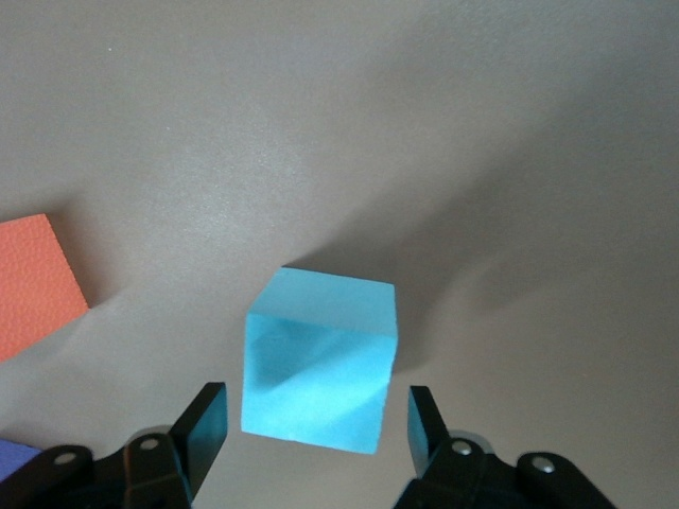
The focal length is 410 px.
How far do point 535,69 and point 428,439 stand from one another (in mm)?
161

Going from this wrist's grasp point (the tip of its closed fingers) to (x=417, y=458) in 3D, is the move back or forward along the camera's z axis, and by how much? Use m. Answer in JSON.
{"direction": "back", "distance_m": 0.028}

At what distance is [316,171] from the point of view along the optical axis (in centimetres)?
20.2

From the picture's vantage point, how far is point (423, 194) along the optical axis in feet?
0.66

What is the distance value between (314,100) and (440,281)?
109mm

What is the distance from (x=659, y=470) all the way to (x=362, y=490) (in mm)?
173

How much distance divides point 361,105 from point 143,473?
164 mm

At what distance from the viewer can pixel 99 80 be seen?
19.9 cm

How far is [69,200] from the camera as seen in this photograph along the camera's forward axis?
0.720 ft

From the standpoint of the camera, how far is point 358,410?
0.17 metres

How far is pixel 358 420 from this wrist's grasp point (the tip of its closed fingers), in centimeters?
2.0

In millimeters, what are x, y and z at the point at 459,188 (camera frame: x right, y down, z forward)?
(56, -34, 198)

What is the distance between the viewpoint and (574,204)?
0.640 ft

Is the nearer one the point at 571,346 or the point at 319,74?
the point at 319,74

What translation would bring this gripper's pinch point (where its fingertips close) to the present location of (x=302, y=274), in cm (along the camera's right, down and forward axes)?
(-1.0, -5.5, 4.6)

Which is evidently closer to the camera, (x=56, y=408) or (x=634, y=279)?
(x=634, y=279)

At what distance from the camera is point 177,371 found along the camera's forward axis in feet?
0.81

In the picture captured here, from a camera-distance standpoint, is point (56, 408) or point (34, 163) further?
point (56, 408)

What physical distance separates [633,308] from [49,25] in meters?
0.32

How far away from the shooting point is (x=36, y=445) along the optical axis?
0.28 metres

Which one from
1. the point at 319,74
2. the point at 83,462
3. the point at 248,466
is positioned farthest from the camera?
the point at 248,466

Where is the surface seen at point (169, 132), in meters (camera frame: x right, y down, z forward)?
(-0.086, -0.063, 0.203)

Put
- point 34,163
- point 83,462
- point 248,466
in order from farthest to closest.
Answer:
point 248,466 > point 34,163 > point 83,462

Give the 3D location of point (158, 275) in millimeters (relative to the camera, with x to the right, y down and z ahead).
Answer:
(-102, 9, 228)

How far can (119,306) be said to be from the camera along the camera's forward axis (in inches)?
9.30

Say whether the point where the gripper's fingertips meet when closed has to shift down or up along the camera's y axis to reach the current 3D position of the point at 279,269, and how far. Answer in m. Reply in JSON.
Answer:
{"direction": "up", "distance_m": 0.057}

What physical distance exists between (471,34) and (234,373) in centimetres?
21.4
